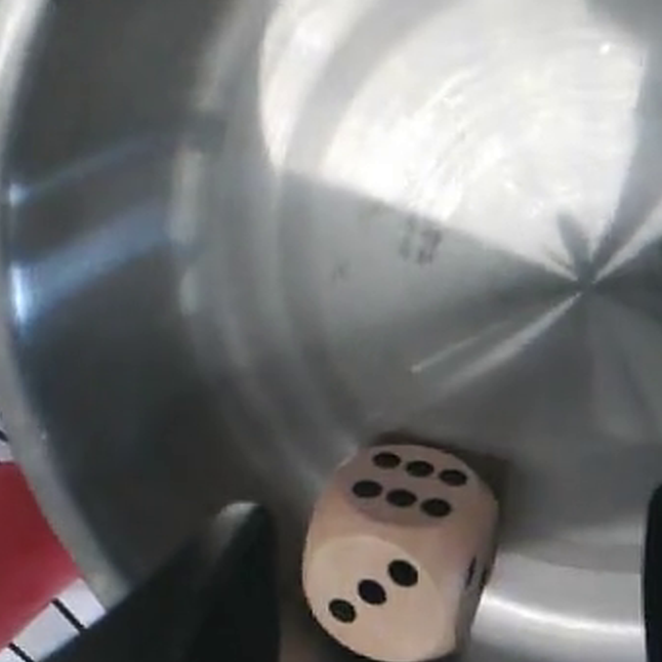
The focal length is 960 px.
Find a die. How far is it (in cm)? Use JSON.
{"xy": [405, 520], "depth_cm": 16.1}
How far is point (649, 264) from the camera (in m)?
0.162
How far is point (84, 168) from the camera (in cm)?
15.2
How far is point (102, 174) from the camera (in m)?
0.156
